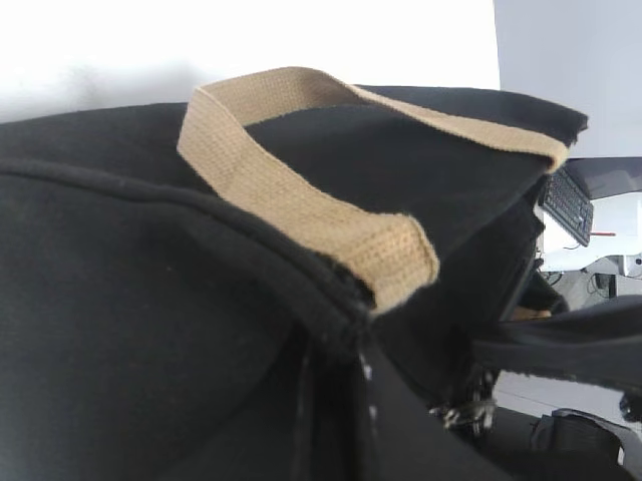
What distance is the spot at (1, 83) from the camera at? A rough figure will do.
188 millimetres
I want to know how far the spot at (305, 341) is from the camera. A rough figure will do.
95 millimetres
does the camera sit more than 100 millimetres from the spot at (350, 354)
(Y/N)
N
Is the spot at (376, 370) more than 40 millimetres from where the picture was taken? (Y/N)
Y
What's the range from the camera to the spot at (323, 393)? A rough figure will do.
88 millimetres
depth of the spot at (322, 354)
A rough figure will do.
88 millimetres
Tell me the distance from the viewpoint to the spot at (362, 366). A rough figure will do.
84 millimetres
What's the 3D distance the spot at (1, 83) to the spot at (350, 354)? A rough figure will do.
179 millimetres
